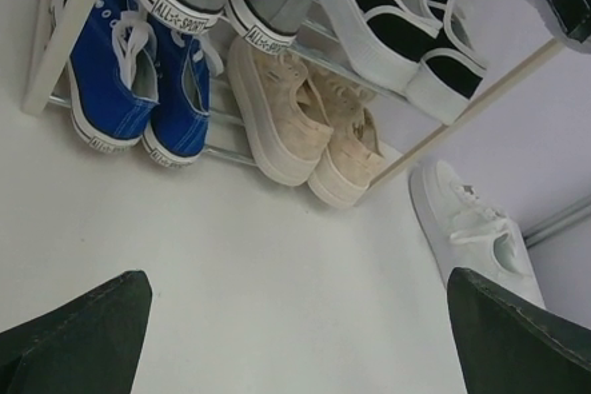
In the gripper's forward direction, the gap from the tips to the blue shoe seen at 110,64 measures 335 mm.
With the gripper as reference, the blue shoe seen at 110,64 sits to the left.
